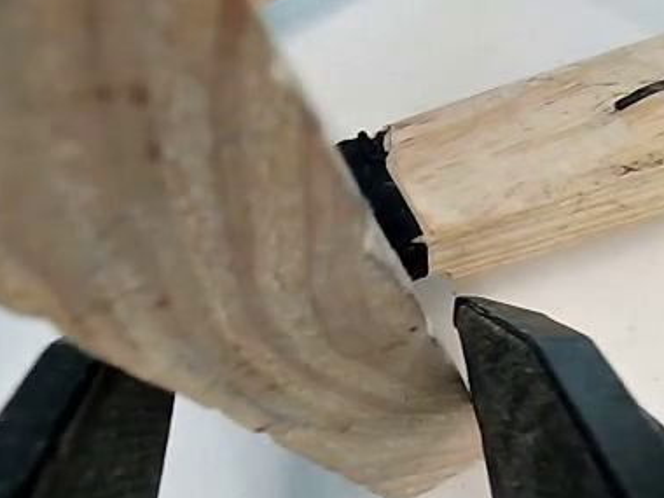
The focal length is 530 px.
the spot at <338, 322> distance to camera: 0.068 m
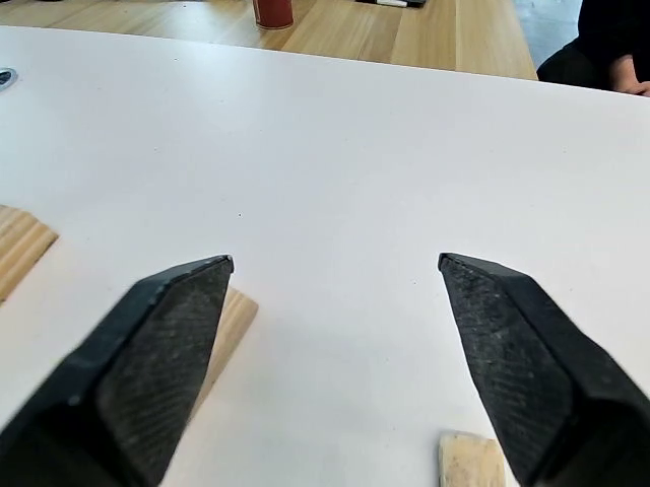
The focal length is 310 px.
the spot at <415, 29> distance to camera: 0.450 m
